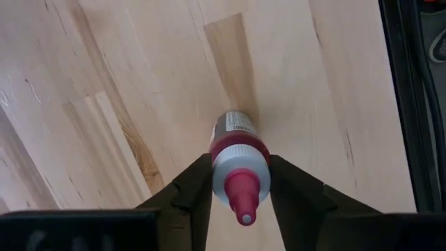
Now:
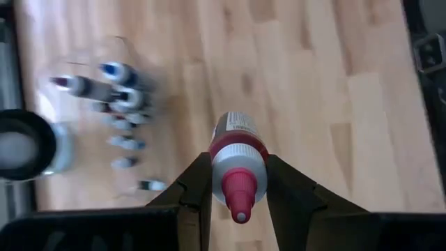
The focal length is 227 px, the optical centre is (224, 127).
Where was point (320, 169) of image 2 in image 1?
[195, 110]
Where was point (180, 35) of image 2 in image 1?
out of view
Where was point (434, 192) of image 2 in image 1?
[379, 109]
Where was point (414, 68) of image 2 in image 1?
out of view
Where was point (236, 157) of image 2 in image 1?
moved
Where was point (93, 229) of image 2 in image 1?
on the gripper
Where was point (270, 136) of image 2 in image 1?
[88, 65]
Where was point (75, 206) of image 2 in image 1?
out of view
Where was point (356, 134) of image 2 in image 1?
[246, 28]
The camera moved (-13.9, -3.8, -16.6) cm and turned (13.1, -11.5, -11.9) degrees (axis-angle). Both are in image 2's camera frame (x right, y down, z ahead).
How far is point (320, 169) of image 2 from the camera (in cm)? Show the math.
Same point in image 1: (195, 110)
Lens distortion: small
With the camera's turn undone = (195, 110) rotated by (-13.1, 11.5, 11.9) degrees = (239, 161)
Parallax in x = 239 − 320 = -81 px
Pixels from centre = 239 − 224 = 15 px
Depth = (focal length × move right − pixels from centre × move ahead) ÷ parallax = (227 × (-13.9) − 15 × (-16.6)) ÷ (-81) = (-3155.3 − (-249)) ÷ (-81) = -2906.3 ÷ (-81) = 35.9 cm
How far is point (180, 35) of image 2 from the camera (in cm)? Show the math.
Same point in image 1: out of view, so can't triangulate
Depth by eye ≈ 41.9 cm
